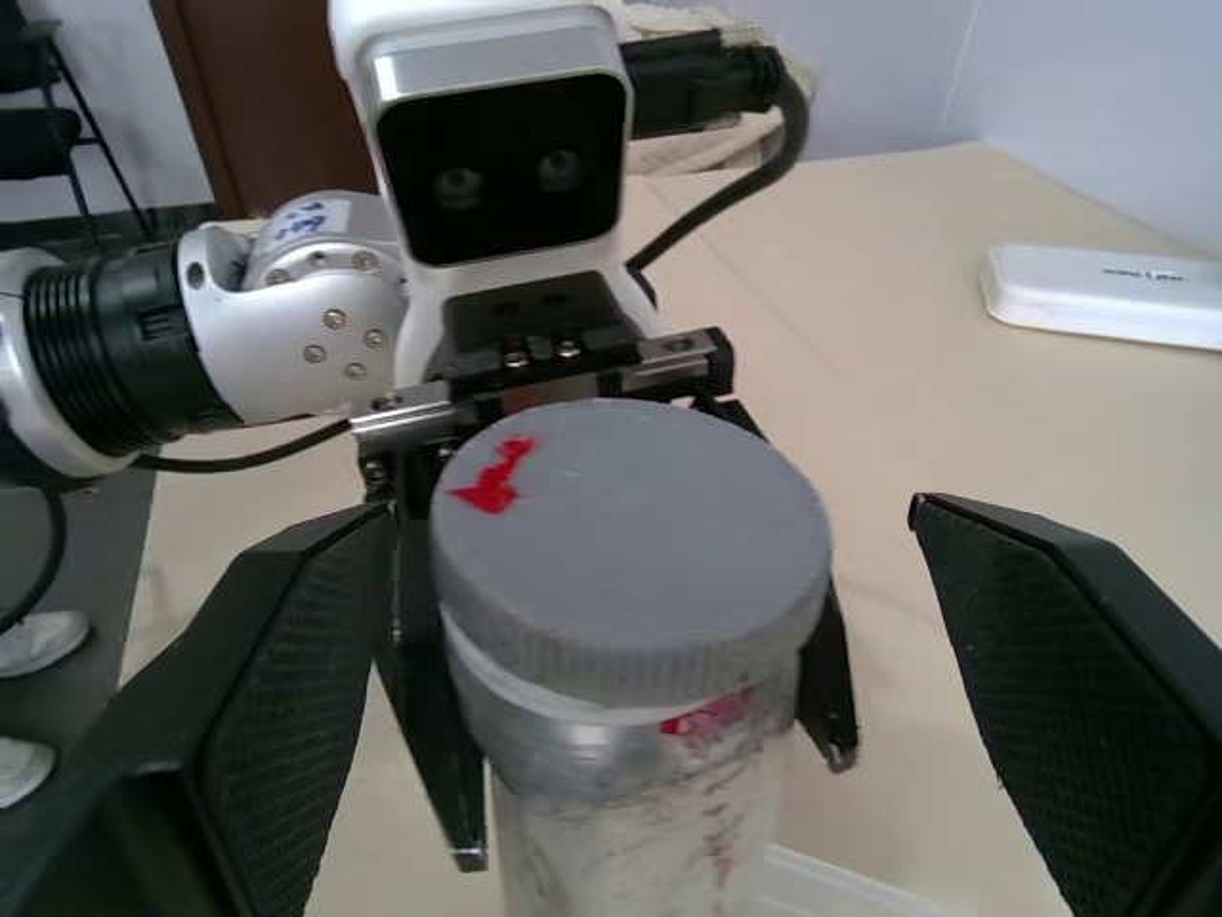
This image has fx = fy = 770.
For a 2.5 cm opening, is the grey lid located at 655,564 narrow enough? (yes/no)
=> No
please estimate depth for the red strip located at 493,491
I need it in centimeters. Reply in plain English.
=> The camera is 9.6 cm from the red strip located at 493,491.
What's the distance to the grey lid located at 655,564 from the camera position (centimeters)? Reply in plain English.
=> Depth: 8.6 cm.
